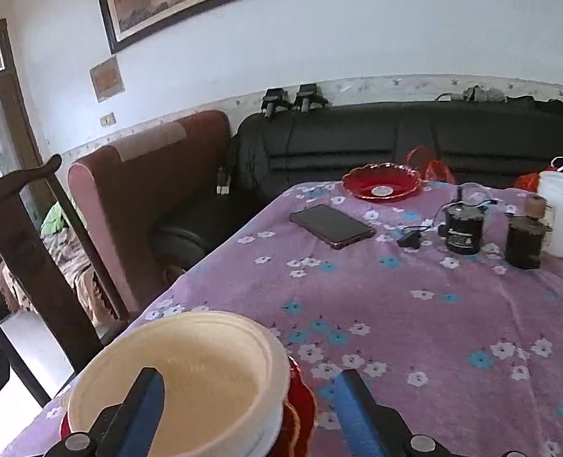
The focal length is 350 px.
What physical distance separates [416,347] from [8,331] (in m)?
2.658

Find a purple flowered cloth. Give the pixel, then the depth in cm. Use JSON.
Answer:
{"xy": [449, 346], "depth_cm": 28.4}

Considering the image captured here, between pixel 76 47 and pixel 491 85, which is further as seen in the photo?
pixel 76 47

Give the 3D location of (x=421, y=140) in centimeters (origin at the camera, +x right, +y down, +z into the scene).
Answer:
(62.0, -40.6, 141.1)

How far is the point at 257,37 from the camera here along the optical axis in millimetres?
1696

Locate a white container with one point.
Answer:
[561,220]

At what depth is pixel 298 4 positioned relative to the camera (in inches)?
60.50

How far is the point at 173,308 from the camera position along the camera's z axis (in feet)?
1.313

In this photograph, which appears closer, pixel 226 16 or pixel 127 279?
pixel 127 279

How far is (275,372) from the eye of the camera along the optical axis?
0.169 metres

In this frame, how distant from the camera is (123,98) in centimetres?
216.7

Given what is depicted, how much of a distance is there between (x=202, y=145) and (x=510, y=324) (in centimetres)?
164.3

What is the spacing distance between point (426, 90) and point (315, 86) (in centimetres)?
56.4

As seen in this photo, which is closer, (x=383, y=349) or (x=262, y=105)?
(x=383, y=349)

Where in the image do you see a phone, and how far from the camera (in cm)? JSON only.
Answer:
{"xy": [332, 226], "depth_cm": 55.3}

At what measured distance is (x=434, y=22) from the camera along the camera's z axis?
52.93 inches

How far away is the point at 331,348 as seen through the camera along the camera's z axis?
0.310 meters

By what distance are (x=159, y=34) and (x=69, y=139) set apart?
53.56 inches

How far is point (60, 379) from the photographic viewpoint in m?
1.345

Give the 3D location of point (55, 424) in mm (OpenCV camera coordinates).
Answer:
(-219, 183, 238)
